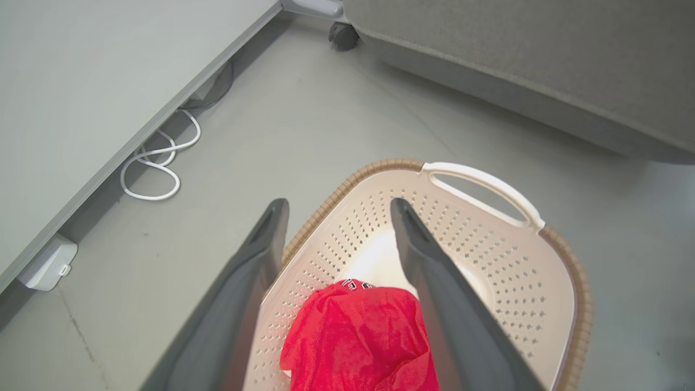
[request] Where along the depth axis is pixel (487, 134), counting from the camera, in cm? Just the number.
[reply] 45.1
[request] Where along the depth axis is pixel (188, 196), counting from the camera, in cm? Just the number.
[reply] 50.1
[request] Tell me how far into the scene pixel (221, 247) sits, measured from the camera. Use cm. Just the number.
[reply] 44.3
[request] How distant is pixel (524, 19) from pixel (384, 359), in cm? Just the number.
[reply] 39.0
